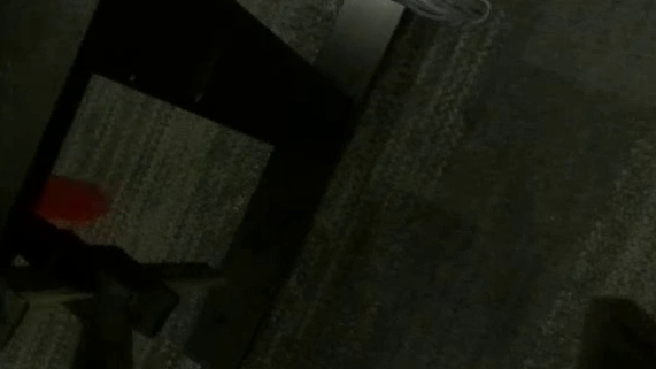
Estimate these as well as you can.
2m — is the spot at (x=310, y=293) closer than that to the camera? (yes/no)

Yes.

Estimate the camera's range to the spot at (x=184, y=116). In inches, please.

I'd estimate 40.3in.

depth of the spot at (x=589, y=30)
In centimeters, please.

Its depth is about 92.3cm.

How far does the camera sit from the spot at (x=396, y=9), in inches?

I'd estimate 35.6in.

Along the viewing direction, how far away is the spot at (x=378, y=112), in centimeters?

96.9cm.

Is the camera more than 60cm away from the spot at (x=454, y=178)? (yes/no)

Yes.

